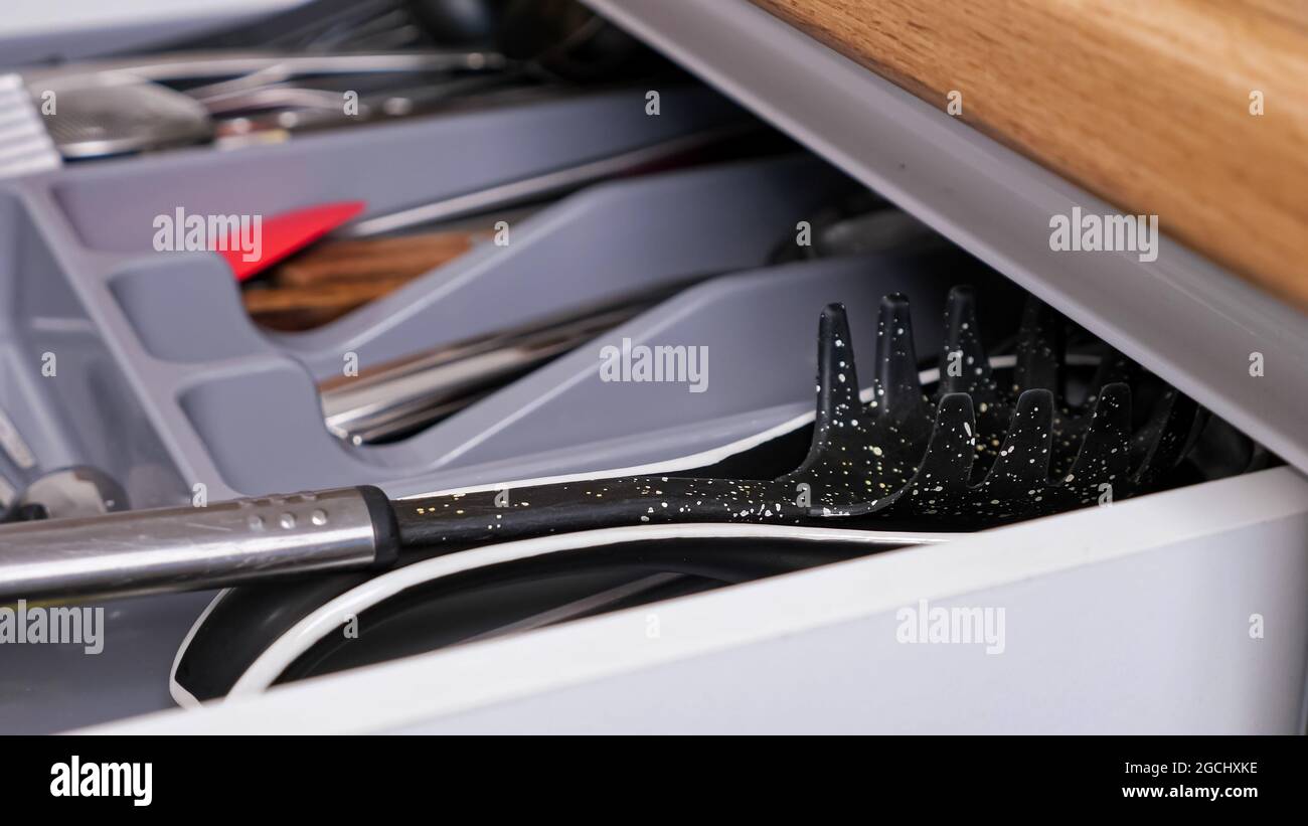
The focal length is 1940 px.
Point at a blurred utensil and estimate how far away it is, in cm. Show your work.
Pixel: (548, 182)
Edges: (336, 232), (757, 127)
Size in the image = √((757 − 336)² + (232 − 127)²) = 434 px
True size ≈ 14.0 cm
Depth = focal length × true size ÷ size in the image = 1940 × 14.0 ÷ 434 = 62.6 cm
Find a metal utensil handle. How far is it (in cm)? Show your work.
Pixel: (266, 63)
Edges: (22, 74), (505, 59)
Size in the image = √((505 − 22)² + (74 − 59)²) = 483 px
True size ≈ 17.7 cm
Depth = focal length × true size ÷ size in the image = 1940 × 17.7 ÷ 483 = 71.1 cm
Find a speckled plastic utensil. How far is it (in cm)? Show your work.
Pixel: (887, 445)
Edges: (403, 523), (1194, 405)
Size in the image = √((1194 − 403)² + (523 − 405)²) = 800 px
True size ≈ 16.8 cm
Depth = focal length × true size ÷ size in the image = 1940 × 16.8 ÷ 800 = 40.7 cm
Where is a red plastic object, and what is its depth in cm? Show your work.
Pixel: (287, 235)
Edges: (227, 263), (362, 201)
Size in the image = √((362 − 227)² + (263 − 201)²) = 149 px
True size ≈ 4.5 cm
Depth = focal length × true size ÷ size in the image = 1940 × 4.5 ÷ 149 = 58.6 cm
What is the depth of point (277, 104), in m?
0.704
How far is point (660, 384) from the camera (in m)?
0.505
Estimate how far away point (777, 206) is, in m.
0.594
